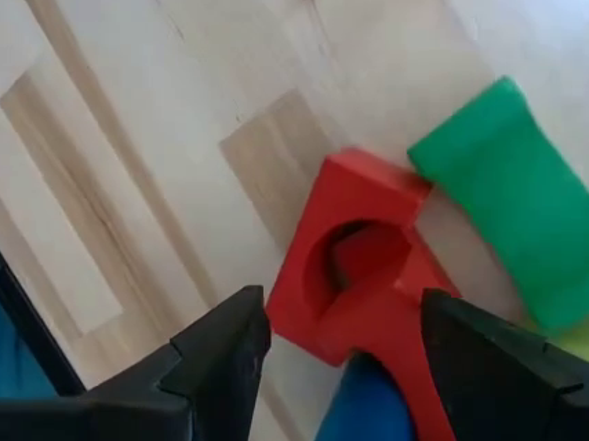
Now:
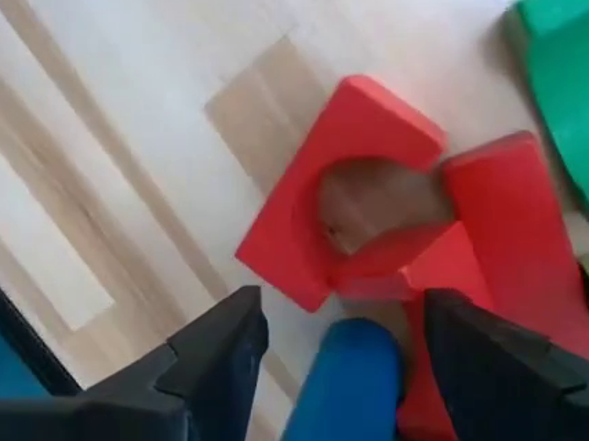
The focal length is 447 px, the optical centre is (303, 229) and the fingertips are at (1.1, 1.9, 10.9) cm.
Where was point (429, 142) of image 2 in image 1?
[414, 204]
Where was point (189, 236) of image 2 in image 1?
[198, 261]
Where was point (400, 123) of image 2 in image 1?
[389, 190]
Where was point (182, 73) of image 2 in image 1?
[203, 112]
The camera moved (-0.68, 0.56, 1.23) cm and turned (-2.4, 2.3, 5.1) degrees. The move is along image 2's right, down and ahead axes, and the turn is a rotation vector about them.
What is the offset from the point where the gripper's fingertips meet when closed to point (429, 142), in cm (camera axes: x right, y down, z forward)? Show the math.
Same point in image 1: (414, 204)
Lens distortion: small
Corrected for the turn = (414, 204) rotated by (2.4, -2.3, -5.1) degrees = (392, 177)
Parallax in x = 392 − 429 = -37 px
Pixels from centre = 392 − 303 = 89 px
Depth = (focal length × move right − pixels from centre × move ahead) ÷ parallax = (447 × (-0.68) − 89 × 1.23) ÷ (-37) = (-303.96 − 109.47) ÷ (-37) = -413.43 ÷ (-37) = 11.2 cm
Right of the camera = (x − centre x) × depth ÷ focal length = (429 − 303) × 11.2 ÷ 447 = 3.2 cm
Down from the camera = (y − centre y) × depth ÷ focal length = (142 − 229) × 11.2 ÷ 447 = -2.2 cm
From the fingertips = (right, down, depth) − fingertips = (3.2, -2.2, 11.2) − (1.1, 1.9, 10.9) = (2.1, -4.1, 0.3) cm
Would closing now pinch that exact spot? no
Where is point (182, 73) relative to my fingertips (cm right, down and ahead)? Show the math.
Same point in image 1: (203, 112)
Lens distortion: small
Corrected for the turn = (203, 112) rotated by (2.4, -2.3, -5.1) degrees = (172, 101)
Parallax in y = 101 − 73 = 28 px
Pixels from centre = 101 − 229 = -128 px
Depth = (focal length × move down − pixels from centre × move ahead) ÷ parallax = (447 × 0.56 − (-128) × 1.23) ÷ 28 = (250.32 − (-157.44)) ÷ 28 = 407.76 ÷ 28 = 14.6 cm
Right of the camera = (x − centre x) × depth ÷ focal length = (182 − 303) × 14.6 ÷ 447 = -4.0 cm
Down from the camera = (y − centre y) × depth ÷ focal length = (73 − 229) × 14.6 ÷ 447 = -5.1 cm
From the fingertips = (right, down, depth) − fingertips = (-4.0, -5.1, 14.6) − (1.1, 1.9, 10.9) = (-5.1, -7.0, 3.7) cm
Would closing now pinch that exact spot? no
